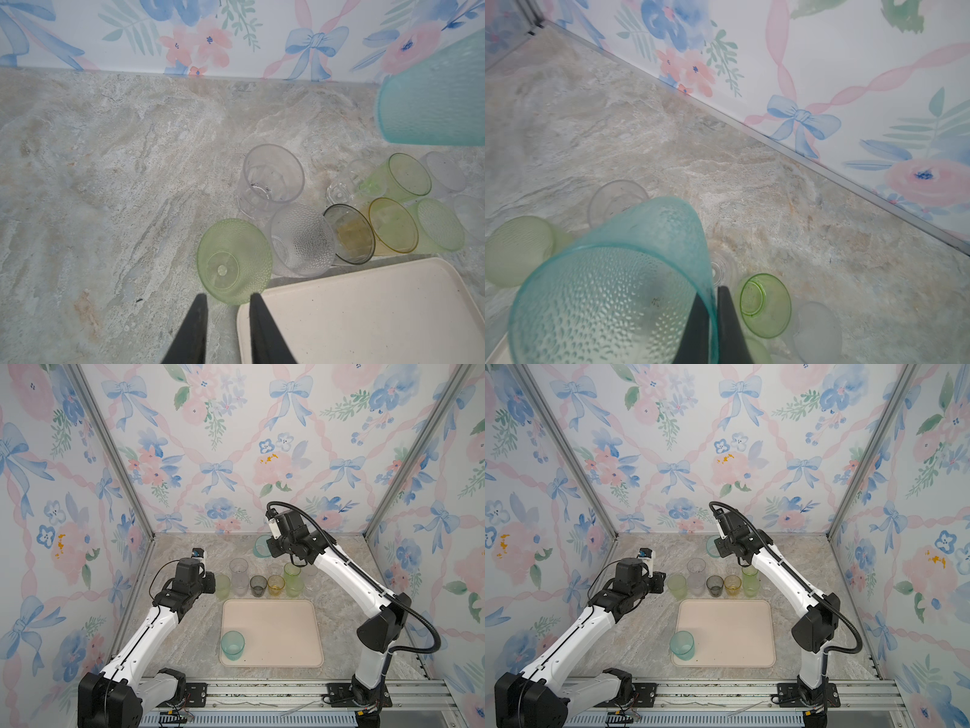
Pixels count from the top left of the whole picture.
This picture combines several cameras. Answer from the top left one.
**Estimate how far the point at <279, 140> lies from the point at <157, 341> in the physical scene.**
364 mm.

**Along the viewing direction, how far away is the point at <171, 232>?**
296 mm.

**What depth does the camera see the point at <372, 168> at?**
445 mm.

